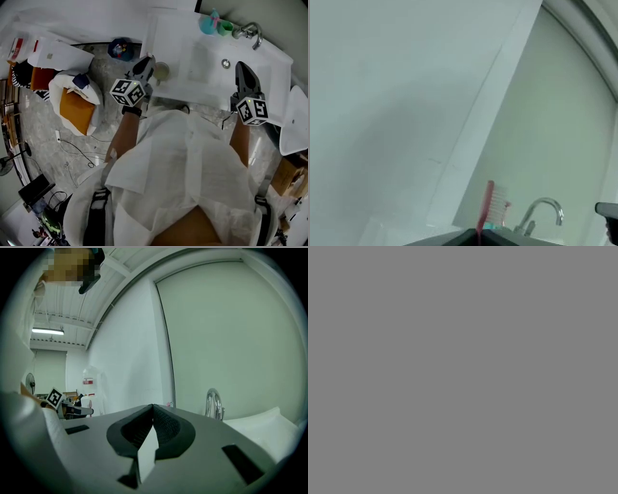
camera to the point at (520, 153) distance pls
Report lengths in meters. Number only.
0.701
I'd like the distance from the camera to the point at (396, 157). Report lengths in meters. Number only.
0.398
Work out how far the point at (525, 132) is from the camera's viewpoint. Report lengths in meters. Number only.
0.734
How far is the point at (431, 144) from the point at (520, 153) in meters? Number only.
0.485
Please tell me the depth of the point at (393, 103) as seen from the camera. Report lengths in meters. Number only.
0.424
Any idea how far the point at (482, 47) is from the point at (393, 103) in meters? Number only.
0.391
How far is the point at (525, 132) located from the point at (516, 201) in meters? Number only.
0.378
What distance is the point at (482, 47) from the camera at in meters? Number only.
0.556
